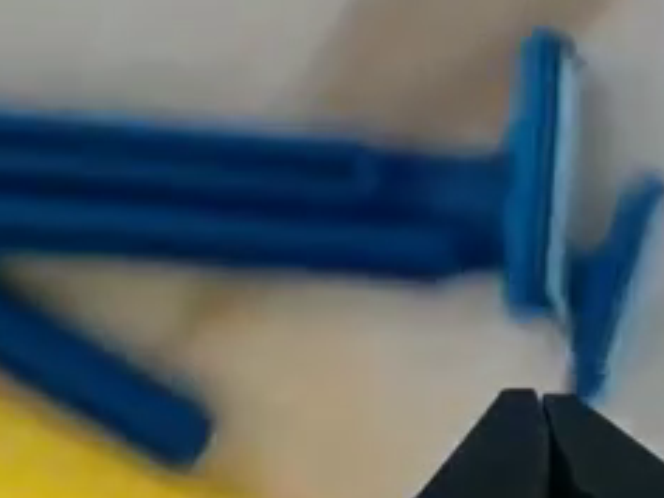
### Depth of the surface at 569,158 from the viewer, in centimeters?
14

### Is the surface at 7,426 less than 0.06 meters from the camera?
No

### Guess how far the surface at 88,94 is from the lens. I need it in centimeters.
15

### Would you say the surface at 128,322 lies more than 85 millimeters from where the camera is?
Yes

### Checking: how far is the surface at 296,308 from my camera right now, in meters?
0.16

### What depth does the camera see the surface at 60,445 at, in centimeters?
15

